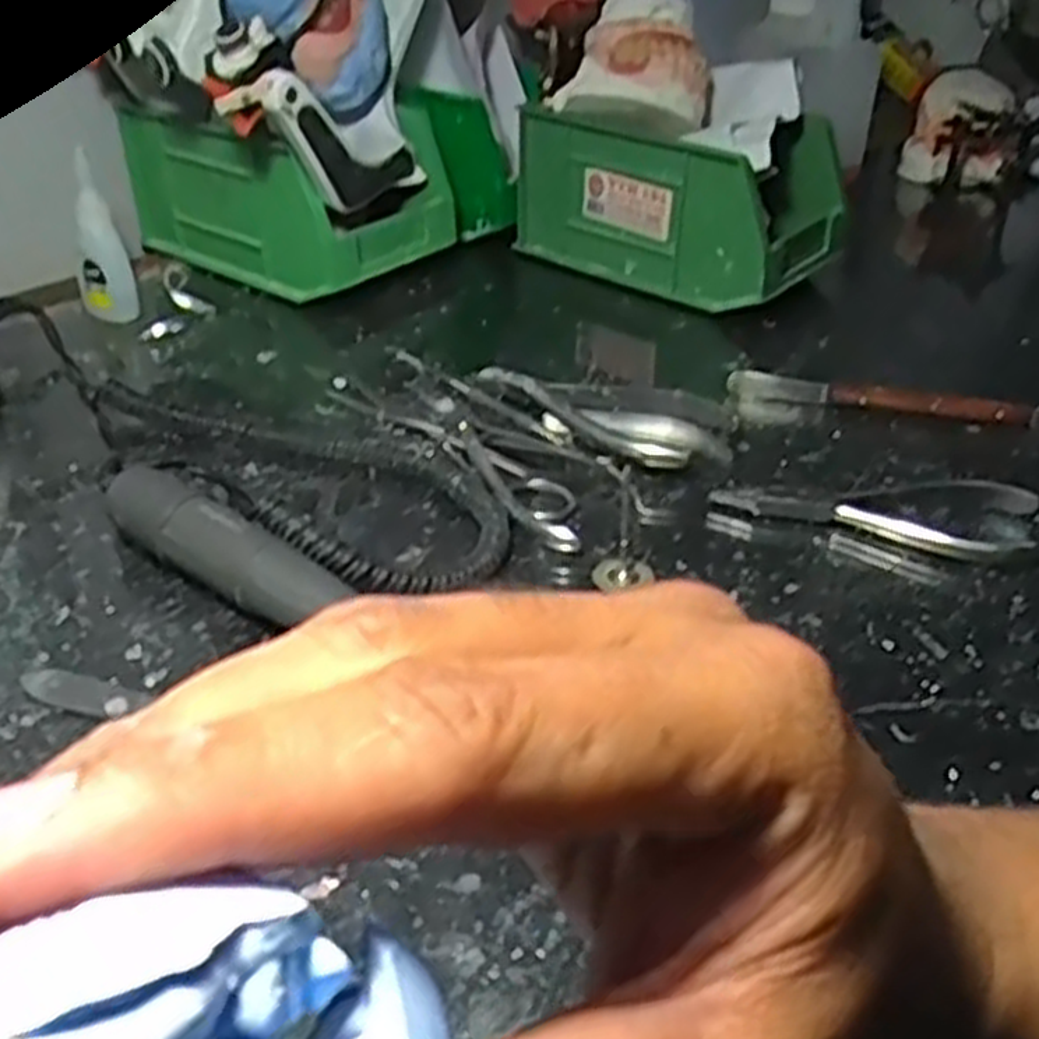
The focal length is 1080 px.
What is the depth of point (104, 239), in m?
0.540
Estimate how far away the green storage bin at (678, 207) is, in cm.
62.8
